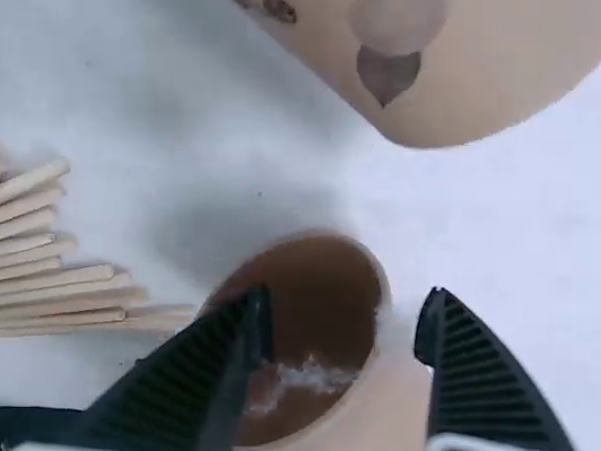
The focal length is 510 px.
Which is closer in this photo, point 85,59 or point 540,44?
point 540,44

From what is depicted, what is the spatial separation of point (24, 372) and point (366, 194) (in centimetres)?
22.5

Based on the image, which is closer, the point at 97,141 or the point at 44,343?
the point at 97,141

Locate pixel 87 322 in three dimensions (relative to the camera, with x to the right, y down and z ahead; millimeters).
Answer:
(-97, 44, 231)

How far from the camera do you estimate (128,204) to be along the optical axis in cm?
18.5

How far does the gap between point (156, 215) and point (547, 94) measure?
137 mm

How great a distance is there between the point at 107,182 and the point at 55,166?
0.060 ft

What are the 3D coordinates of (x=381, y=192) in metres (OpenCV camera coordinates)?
(0.026, -0.011, 0.168)

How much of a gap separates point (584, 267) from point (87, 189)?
0.175 m

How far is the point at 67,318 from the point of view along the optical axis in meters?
0.232

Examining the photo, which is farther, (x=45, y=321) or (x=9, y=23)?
(x=45, y=321)

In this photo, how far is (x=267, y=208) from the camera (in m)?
0.178

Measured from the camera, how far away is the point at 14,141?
173mm

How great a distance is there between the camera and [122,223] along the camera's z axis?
191 mm

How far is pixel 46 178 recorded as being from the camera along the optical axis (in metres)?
0.180

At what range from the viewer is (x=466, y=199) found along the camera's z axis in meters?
0.166

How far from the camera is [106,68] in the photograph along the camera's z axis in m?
0.151
